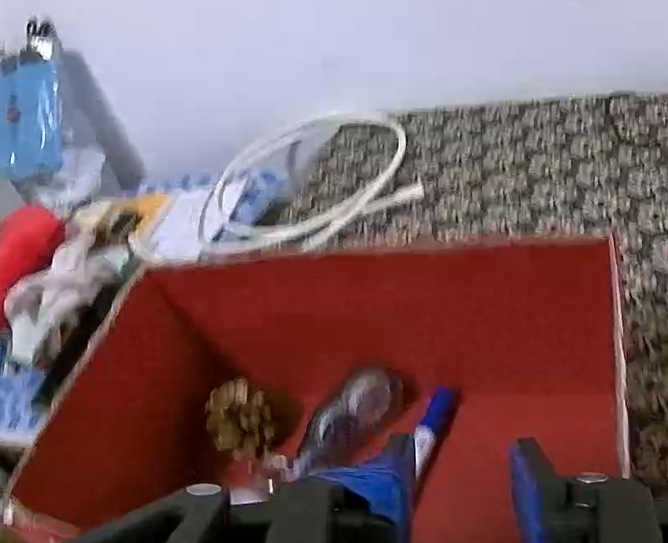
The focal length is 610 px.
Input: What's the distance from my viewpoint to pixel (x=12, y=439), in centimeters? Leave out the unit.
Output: 55
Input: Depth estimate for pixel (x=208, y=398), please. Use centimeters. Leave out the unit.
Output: 44
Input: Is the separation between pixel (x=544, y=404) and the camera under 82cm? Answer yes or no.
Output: Yes.
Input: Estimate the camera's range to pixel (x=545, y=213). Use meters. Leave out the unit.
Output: 0.51
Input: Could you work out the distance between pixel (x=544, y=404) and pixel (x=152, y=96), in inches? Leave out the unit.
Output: 28
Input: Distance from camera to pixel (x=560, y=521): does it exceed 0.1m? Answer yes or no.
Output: No.
